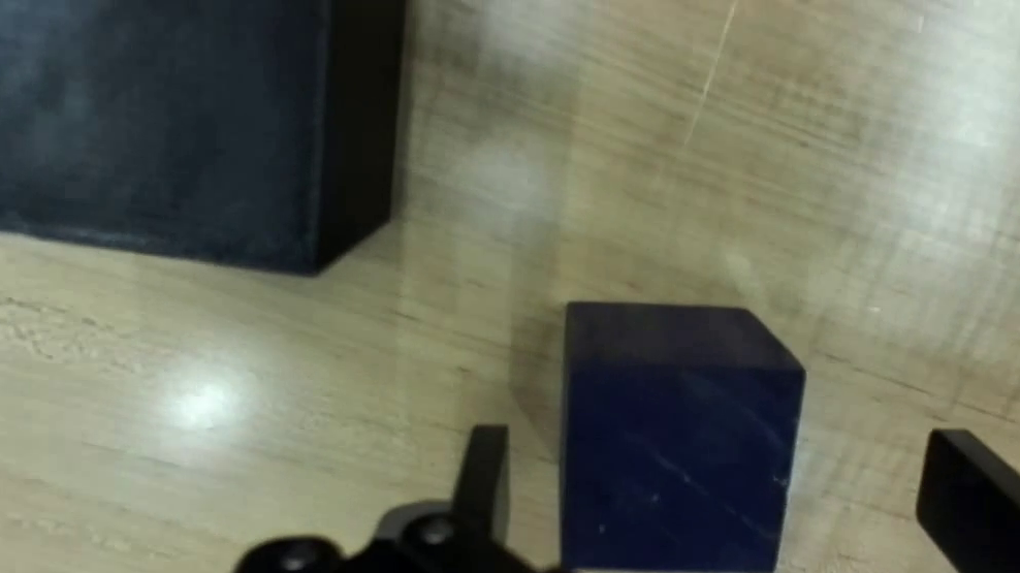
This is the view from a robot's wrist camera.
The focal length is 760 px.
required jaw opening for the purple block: 5.0 centimeters
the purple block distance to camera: 16.2 centimeters
